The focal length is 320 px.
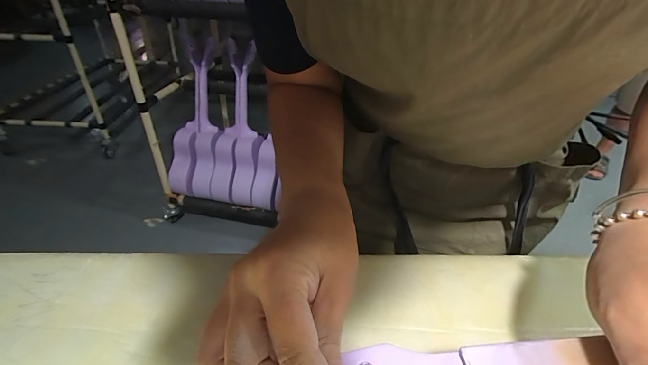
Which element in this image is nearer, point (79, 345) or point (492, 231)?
point (79, 345)

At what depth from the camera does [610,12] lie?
15.3 cm

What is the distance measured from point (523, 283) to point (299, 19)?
265 mm

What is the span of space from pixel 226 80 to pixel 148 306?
1371 millimetres

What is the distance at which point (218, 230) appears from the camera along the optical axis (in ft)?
4.284

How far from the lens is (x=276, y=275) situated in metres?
0.146

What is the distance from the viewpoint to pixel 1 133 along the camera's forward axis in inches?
53.48

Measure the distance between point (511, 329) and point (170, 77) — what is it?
7.933 ft

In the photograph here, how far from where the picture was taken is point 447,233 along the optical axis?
0.436 m

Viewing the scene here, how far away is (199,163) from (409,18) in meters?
1.101

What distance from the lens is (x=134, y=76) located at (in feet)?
2.995

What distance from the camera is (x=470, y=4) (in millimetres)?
154

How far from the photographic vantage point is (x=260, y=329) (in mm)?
147

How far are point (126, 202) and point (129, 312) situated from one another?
1.706 metres

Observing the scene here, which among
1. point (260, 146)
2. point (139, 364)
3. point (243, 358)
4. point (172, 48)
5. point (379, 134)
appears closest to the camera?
point (243, 358)

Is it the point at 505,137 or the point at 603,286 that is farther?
the point at 505,137

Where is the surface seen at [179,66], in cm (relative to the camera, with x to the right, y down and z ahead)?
(-101.6, -81.2, 215.9)

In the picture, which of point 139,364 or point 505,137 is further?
point 505,137

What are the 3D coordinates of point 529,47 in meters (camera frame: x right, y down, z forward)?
(0.106, -0.070, 0.169)

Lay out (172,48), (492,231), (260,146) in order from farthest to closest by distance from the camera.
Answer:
(172,48) > (260,146) > (492,231)

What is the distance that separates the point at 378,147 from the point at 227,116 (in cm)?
131.0

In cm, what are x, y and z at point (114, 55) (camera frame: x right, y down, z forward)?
(-141.5, -85.4, 206.2)

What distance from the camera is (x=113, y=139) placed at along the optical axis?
1.634 meters
